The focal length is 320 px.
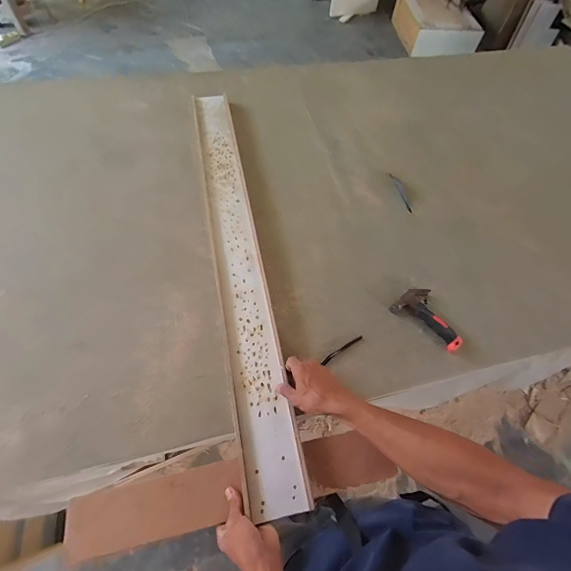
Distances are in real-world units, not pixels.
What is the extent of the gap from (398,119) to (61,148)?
993 millimetres

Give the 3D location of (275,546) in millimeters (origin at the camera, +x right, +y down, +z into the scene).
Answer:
(-15, 385, 468)

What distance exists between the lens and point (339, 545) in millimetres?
443

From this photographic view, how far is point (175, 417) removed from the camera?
60.1 cm

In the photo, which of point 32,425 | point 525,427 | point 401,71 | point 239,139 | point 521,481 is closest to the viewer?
point 521,481

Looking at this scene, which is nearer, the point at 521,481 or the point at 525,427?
the point at 521,481

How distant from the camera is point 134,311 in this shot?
0.69 metres

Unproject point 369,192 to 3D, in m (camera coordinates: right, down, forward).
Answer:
(0.238, -0.261, 0.897)

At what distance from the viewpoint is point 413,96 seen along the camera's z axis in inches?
41.15

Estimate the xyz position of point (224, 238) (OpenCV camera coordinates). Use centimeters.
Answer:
(-14.9, -11.4, 77.7)

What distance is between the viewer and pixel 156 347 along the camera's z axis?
0.66m

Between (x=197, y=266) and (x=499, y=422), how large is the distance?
4.543 feet

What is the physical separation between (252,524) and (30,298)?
2.078 ft

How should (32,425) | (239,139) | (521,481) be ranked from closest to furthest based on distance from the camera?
(521,481) → (32,425) → (239,139)

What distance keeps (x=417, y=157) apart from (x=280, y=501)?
3.323 feet

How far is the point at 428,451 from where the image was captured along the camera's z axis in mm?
417

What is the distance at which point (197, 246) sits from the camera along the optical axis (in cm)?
75.5

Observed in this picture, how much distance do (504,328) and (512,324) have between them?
0.02 m

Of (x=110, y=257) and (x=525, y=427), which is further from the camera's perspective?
(x=525, y=427)

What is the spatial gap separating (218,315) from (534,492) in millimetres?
563

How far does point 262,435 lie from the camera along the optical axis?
0.57 m

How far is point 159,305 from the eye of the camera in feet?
2.29

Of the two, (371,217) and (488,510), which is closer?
(488,510)
